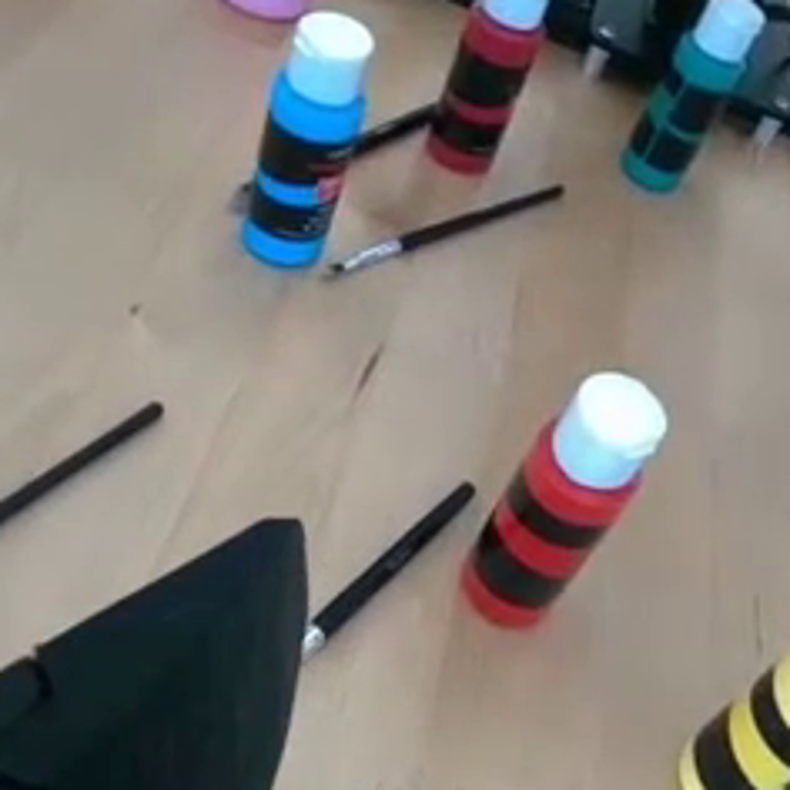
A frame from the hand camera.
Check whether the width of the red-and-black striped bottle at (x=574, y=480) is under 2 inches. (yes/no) yes
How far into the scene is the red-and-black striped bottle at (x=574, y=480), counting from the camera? approximately 12 inches
